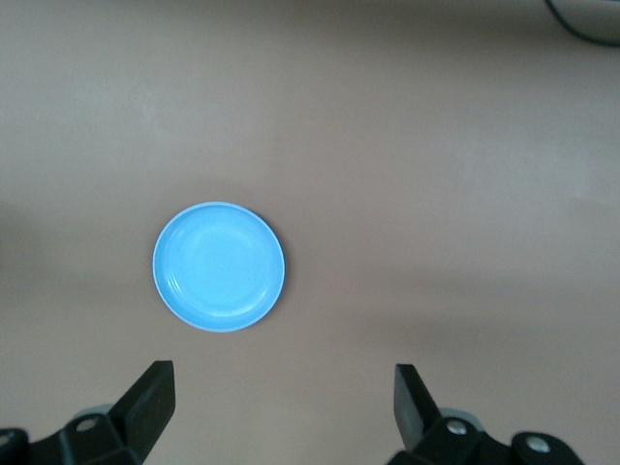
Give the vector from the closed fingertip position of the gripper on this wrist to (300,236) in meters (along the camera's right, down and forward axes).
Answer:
(-0.007, -0.055, 0.410)

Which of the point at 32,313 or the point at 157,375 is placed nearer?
the point at 157,375

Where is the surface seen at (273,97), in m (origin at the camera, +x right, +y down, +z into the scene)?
(-0.057, -0.200, 0.547)

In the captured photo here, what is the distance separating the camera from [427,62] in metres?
0.542

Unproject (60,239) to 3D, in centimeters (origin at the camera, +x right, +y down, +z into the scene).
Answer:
(-39.0, 0.9, 57.5)

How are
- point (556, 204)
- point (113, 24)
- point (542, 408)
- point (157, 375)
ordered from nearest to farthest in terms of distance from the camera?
point (157, 375) → point (113, 24) → point (556, 204) → point (542, 408)

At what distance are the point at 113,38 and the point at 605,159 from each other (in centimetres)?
75.0

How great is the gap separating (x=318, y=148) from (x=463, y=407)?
1.569 ft

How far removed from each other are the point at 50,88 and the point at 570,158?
0.780 metres

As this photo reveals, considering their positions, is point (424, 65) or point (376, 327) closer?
point (424, 65)

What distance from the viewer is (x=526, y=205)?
56.9cm

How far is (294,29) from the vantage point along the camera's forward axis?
0.535 metres

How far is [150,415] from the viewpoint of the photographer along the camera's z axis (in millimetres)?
127

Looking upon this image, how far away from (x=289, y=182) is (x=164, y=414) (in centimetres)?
44.8

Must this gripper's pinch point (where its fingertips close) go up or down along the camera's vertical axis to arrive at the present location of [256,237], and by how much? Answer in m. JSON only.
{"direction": "up", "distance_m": 0.054}

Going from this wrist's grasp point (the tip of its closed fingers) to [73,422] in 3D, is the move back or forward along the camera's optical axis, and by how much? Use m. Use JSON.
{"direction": "back", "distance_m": 0.058}

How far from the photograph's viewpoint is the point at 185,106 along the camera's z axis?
0.549 meters

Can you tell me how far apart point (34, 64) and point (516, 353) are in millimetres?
856

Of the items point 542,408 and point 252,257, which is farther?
point 542,408

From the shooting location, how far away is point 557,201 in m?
0.569

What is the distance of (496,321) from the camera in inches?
23.28

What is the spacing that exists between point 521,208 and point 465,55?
9.58 inches

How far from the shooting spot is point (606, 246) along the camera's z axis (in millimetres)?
578

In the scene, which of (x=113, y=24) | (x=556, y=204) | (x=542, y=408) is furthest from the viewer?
(x=542, y=408)

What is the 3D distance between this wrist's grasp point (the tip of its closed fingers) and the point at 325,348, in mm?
451

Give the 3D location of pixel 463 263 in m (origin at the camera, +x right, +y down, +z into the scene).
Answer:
(0.234, 0.046, 0.580)

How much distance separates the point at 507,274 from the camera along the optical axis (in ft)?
1.911
